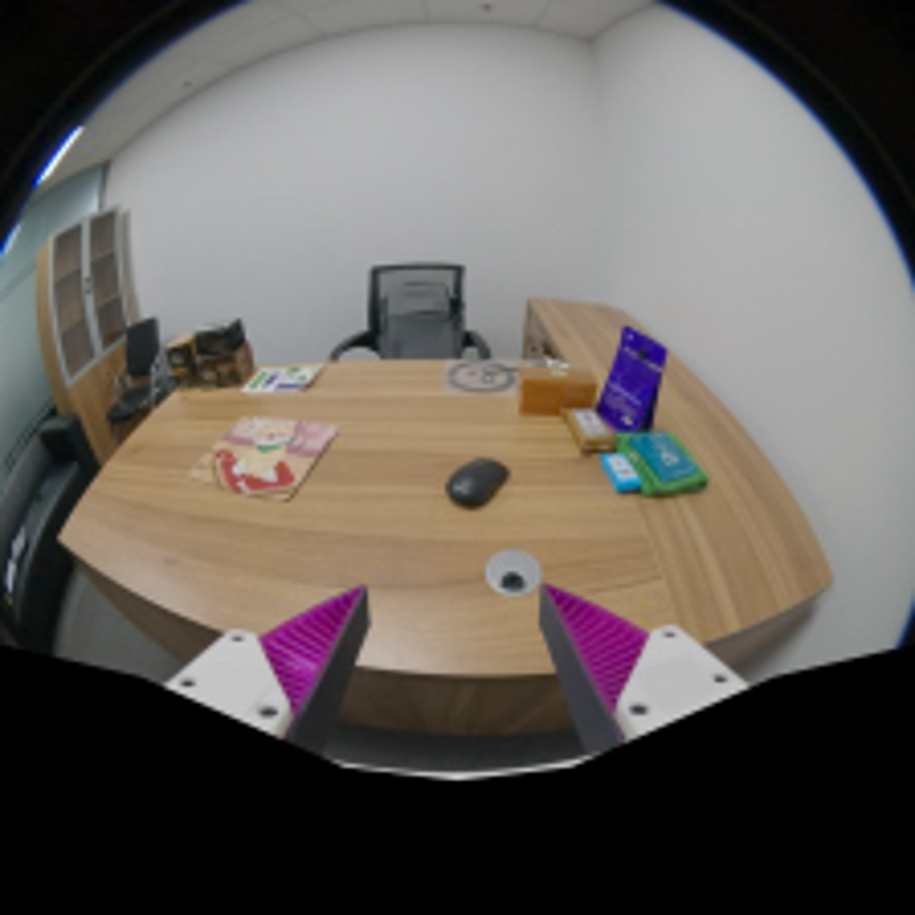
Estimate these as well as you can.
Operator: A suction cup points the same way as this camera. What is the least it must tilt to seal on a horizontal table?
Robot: About 51 degrees.
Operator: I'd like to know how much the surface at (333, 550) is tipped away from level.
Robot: About 0 degrees.
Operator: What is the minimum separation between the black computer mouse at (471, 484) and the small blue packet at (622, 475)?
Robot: About 0.169m.
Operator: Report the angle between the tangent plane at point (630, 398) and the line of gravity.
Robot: About 9 degrees.
